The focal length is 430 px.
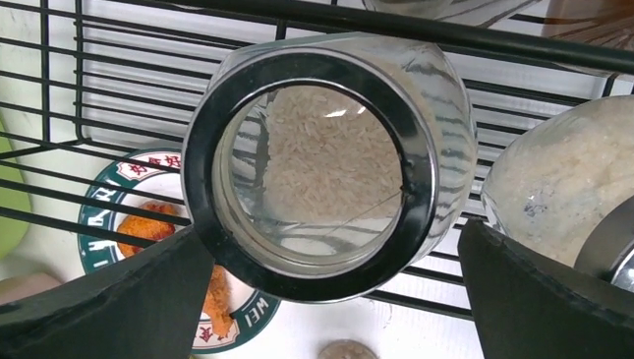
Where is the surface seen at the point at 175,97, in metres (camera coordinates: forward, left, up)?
(0.371, 0.121, 0.070)

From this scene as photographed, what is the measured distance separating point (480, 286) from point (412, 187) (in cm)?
4.4

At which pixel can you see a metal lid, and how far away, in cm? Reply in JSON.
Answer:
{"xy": [312, 158], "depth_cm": 11.8}

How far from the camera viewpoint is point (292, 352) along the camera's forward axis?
416 mm

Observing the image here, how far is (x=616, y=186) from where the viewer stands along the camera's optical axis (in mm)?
111

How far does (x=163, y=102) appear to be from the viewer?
0.373 meters

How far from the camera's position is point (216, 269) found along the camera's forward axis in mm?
393

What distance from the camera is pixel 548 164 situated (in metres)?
0.128

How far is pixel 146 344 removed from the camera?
99mm

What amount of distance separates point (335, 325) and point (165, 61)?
280 millimetres

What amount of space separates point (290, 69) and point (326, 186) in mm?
34

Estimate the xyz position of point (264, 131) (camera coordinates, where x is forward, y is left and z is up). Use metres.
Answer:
(0.118, 0.014, 0.013)

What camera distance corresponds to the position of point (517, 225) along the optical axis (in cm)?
13.2

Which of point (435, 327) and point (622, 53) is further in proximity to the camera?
point (435, 327)

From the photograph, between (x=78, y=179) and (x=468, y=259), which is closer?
(x=468, y=259)

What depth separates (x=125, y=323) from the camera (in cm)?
9.0

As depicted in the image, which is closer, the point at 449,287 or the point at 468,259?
the point at 468,259

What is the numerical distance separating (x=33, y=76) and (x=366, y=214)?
15.70 inches
